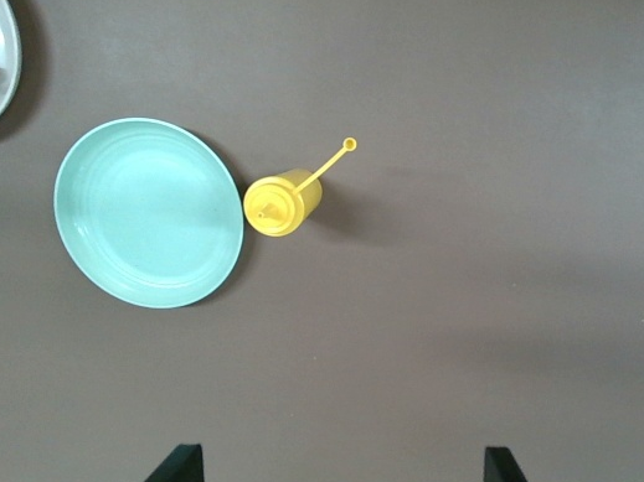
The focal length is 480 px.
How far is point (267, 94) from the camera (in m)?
0.486
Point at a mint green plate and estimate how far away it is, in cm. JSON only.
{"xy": [149, 216], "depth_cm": 51.7}
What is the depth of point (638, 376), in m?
0.564
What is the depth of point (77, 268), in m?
0.541
